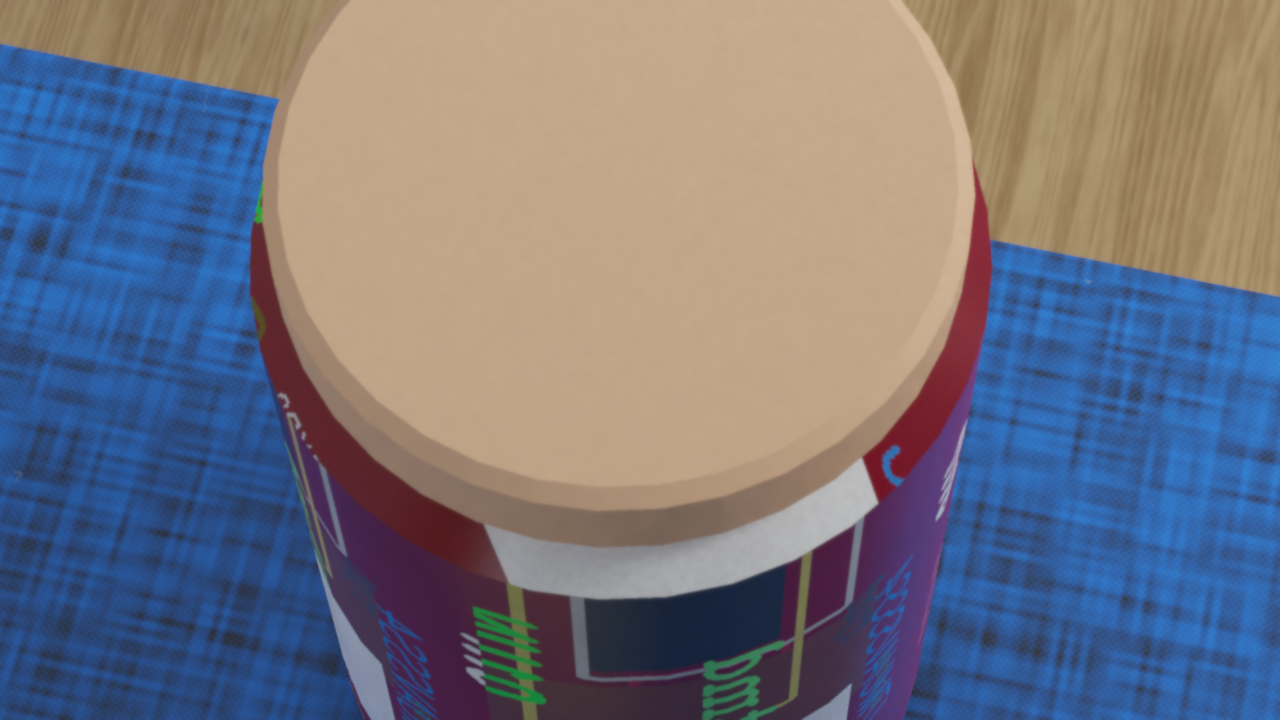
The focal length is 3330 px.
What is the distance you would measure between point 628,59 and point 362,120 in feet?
0.10

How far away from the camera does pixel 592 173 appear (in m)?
0.38

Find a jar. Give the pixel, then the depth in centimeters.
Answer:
(623,350), 36.9 centimeters

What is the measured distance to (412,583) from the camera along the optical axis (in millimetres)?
395

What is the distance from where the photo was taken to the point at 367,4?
38.8 centimetres

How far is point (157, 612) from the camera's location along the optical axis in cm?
51.9

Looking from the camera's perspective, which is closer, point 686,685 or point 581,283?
point 581,283

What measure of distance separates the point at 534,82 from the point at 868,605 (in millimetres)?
81

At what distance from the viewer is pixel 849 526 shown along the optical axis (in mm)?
382

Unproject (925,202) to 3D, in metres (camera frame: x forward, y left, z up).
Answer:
(0.377, -0.032, 0.018)

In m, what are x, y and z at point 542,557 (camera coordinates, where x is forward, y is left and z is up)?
(0.377, 0.011, -0.022)

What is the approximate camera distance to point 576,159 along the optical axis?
1.245 ft

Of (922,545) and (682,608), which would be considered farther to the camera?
(922,545)

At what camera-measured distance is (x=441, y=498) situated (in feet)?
1.23

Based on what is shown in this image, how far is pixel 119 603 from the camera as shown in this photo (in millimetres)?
520

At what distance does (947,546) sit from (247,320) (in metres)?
0.12

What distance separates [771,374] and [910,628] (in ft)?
0.31
